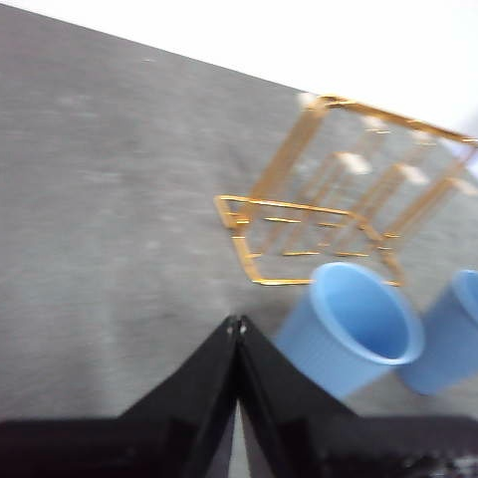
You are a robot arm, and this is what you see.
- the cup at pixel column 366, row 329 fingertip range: 24.0 cm.
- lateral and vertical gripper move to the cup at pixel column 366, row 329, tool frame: Right by 10.0 cm, then down by 11.4 cm.
